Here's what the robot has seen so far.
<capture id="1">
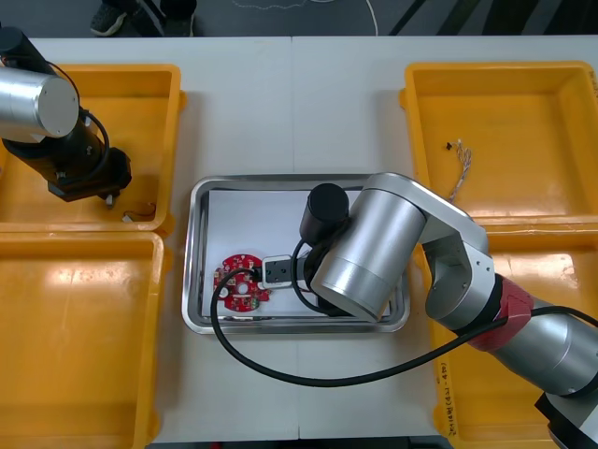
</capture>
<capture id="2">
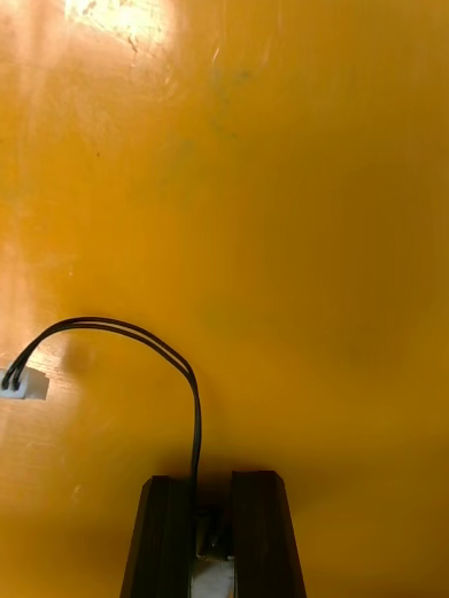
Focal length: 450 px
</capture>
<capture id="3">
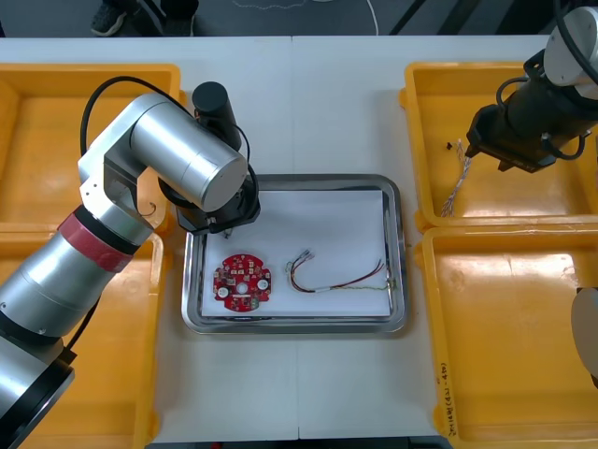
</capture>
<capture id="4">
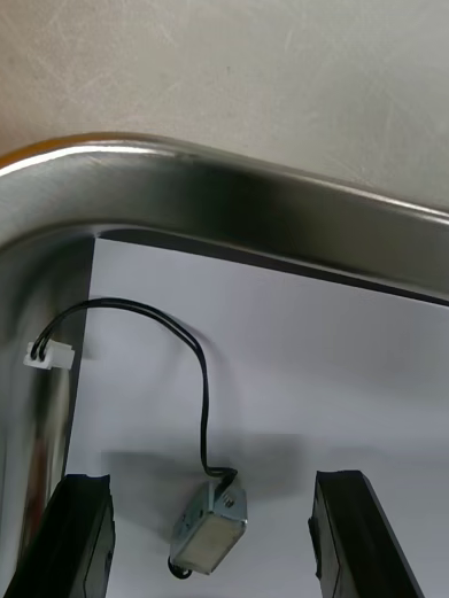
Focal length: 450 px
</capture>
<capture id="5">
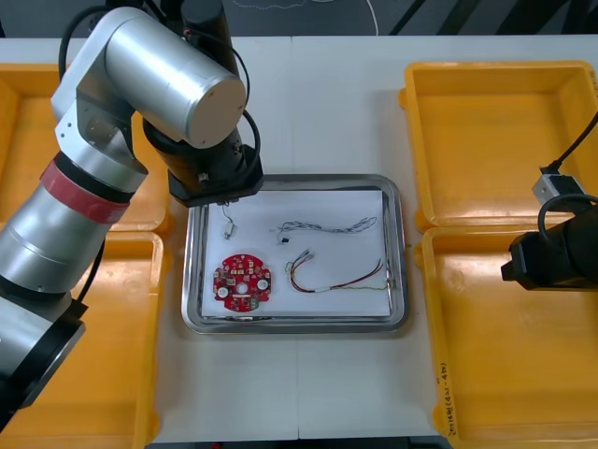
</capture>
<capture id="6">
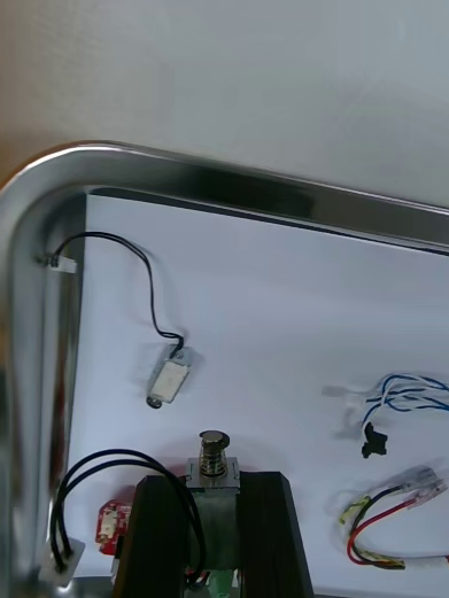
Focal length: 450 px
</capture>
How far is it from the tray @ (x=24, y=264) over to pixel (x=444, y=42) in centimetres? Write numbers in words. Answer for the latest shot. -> Fifteen centimetres.
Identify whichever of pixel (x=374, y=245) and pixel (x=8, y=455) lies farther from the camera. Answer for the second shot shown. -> Pixel (x=8, y=455).
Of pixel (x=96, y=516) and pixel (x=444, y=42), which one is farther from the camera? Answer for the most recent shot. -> Pixel (x=96, y=516).
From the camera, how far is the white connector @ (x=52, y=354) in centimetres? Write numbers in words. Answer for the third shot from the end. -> Nine centimetres.
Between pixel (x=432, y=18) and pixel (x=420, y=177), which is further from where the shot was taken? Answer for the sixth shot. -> Pixel (x=420, y=177).
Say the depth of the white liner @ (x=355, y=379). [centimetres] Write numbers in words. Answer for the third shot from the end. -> Eleven centimetres.
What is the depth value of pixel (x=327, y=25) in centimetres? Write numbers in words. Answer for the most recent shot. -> Fourteen centimetres.
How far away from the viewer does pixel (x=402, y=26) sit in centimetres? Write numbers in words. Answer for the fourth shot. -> Eight centimetres.
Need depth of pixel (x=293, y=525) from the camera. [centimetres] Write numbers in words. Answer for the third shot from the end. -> Twelve centimetres.
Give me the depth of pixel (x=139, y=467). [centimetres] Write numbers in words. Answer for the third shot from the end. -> Eleven centimetres.
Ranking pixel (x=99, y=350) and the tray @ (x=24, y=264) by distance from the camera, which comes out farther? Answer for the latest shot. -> Pixel (x=99, y=350).
